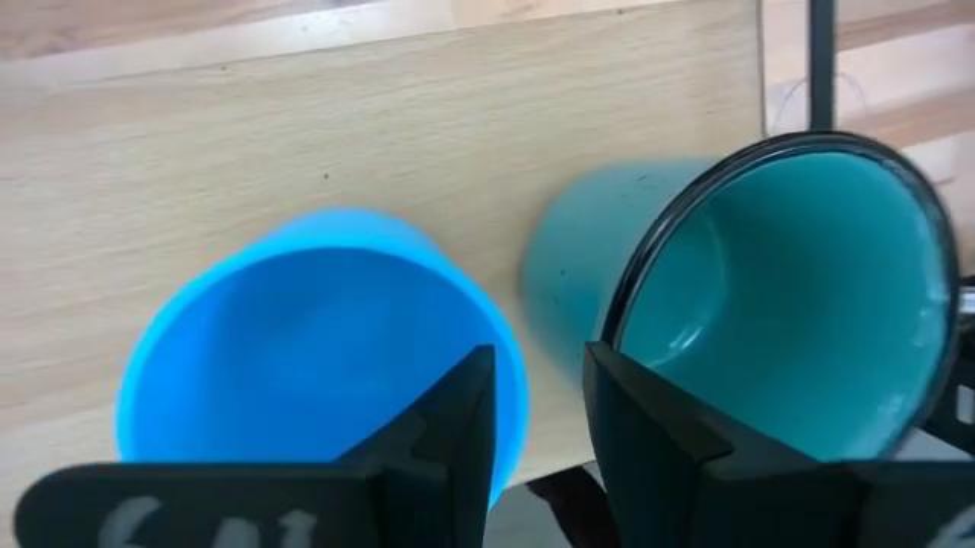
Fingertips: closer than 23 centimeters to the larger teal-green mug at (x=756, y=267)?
Yes.
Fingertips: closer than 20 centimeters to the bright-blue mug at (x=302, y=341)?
Yes.
